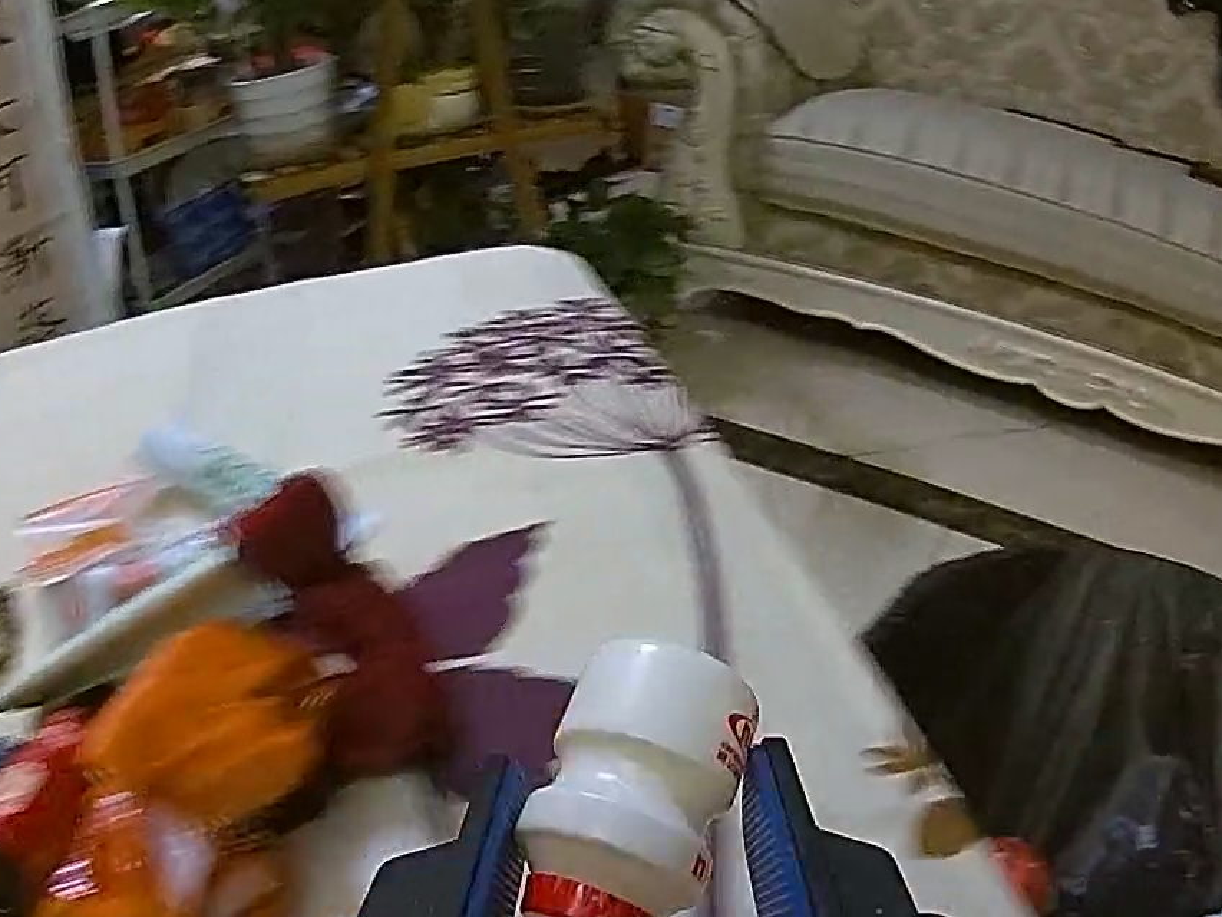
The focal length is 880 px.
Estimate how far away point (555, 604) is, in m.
0.234
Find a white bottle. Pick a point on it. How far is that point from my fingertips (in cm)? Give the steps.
Where the fingertips would meet: at (630, 790), depth ≈ 13.1 cm
White bottle: at (657, 734), depth ≈ 10.9 cm
Ahead = object depth - fingertip depth = 10.9 - 13.1 = -2.2 cm
Right of the fingertips ≈ 0.3 cm
Down from the fingertips ≈ -1.3 cm
Straight-line distance = √(ahead² + right² + down²) = √((-2.2)² + 0.3² + (-1.3)²) = 2.6 cm
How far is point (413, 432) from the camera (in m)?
0.298
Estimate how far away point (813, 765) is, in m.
0.193
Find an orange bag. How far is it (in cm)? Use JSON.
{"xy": [210, 726], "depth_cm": 15.0}
